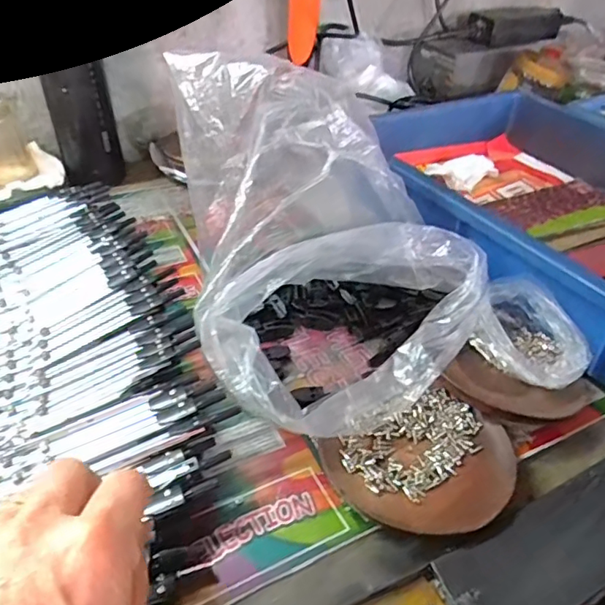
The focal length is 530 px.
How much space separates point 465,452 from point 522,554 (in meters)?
0.064

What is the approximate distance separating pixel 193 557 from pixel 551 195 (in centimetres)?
51.9

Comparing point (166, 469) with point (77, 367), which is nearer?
point (166, 469)

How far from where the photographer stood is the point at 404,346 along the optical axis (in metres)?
0.376

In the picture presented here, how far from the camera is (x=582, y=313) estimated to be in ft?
1.178

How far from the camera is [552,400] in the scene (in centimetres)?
35.7

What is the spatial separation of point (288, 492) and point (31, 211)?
368mm

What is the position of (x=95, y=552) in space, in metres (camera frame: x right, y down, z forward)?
(-0.066, 0.080, 0.170)

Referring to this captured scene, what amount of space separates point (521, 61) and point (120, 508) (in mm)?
747

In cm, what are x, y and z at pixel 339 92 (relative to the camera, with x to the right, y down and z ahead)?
(2.8, -15.9, 40.2)

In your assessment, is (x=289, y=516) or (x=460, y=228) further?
(x=460, y=228)

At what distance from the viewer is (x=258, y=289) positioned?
33.4 cm

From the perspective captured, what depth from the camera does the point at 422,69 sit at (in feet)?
2.570

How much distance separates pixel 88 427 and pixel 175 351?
0.221 ft

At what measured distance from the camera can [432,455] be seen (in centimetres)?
33.1

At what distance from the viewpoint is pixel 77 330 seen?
0.377 meters

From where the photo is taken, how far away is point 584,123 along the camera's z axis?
618 millimetres

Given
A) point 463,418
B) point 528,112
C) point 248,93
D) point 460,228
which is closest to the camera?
point 463,418

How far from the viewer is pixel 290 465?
1.088 ft

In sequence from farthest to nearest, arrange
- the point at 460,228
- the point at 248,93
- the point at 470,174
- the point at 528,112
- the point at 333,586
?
the point at 528,112 → the point at 470,174 → the point at 460,228 → the point at 248,93 → the point at 333,586

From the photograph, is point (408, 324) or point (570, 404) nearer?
point (570, 404)

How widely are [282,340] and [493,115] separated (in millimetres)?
445

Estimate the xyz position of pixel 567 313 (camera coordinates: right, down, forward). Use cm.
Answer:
(18.4, 0.7, 37.1)
